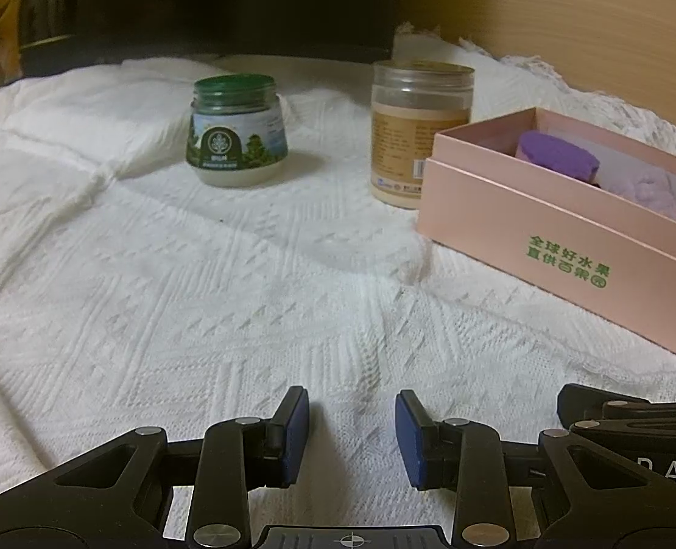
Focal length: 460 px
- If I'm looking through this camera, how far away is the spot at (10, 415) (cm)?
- About 14.0 cm.
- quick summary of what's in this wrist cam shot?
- A black two-finger gripper faces a white textured cloth holding two jars and an open pink box with purple items inside.
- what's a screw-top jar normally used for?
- storing food or other contents
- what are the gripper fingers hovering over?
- a white textured cloth
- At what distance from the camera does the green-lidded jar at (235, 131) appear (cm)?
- About 32.4 cm.
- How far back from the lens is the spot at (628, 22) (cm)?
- About 36.1 cm.
